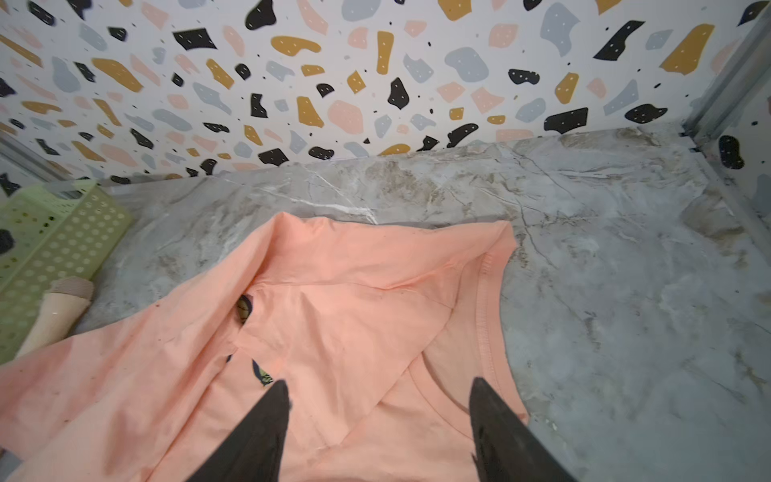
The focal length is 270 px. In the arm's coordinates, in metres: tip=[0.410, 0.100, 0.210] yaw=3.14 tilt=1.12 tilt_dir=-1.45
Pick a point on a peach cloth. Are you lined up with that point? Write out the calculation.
Peach cloth: at (373, 323)
Going straight down, the gripper lands at: (426, 428)
Error right in the image ≈ -0.049 m
Error up in the image ≈ 0.094 m
Image right, in the arm's axes = (cos(yaw), sin(yaw)) = (cos(3.14), sin(3.14)) = (-1.000, 0.002)
Image up, in the arm's axes = (-sin(yaw), cos(yaw)) = (-0.002, -1.000)
Move = error right · image right + error up · image up = -0.049 · (-1.000, 0.002) + 0.094 · (-0.002, -1.000) = (0.049, -0.094) m
Goal = tip + move = (0.410, 0.100) + (0.049, -0.094) = (0.459, 0.006) m
Distance to move = √(0.049² + (-0.094)²) = 0.106 m
Lined up (within 0.02 m)? 0.106 ≥ 0.02, so no
